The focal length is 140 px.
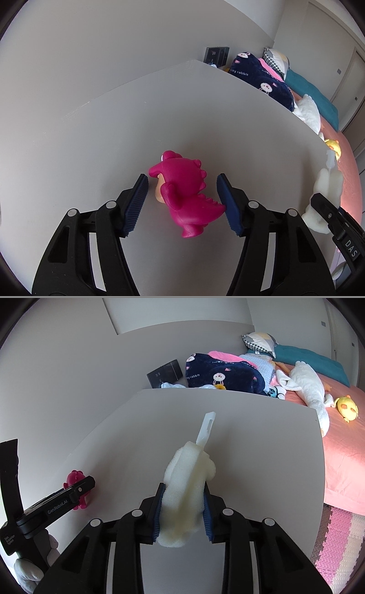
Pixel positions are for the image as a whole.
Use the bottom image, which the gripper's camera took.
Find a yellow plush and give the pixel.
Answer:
[347, 408]

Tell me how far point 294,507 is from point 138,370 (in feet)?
1.677

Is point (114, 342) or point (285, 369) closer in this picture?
point (114, 342)

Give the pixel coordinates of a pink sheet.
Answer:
(337, 462)

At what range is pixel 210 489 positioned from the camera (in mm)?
140

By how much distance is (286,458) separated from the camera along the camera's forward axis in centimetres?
13.4

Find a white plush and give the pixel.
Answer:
(310,387)

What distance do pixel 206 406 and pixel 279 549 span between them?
0.240 meters

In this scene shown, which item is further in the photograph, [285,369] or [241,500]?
[285,369]

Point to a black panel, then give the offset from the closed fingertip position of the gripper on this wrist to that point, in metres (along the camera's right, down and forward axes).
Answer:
[165,373], offset (-0.069, -0.338, 0.349)

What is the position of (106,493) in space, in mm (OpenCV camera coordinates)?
(-109, 60, 173)

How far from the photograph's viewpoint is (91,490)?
0.606ft

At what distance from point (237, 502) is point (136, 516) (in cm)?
9.5

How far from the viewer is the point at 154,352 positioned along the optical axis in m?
0.412

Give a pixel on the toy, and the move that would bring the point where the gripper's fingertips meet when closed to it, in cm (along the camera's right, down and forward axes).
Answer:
(76,478), offset (-16.1, 0.3, 3.4)

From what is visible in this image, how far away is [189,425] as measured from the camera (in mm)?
221

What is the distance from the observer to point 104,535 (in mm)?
60

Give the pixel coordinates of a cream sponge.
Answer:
[187,470]

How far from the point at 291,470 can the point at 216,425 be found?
124mm

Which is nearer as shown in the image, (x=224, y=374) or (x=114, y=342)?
(x=114, y=342)

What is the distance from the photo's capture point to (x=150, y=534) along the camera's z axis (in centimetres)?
6.4

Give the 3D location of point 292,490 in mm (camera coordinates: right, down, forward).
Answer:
(113, 40, 108)

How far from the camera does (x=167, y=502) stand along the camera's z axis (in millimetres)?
97
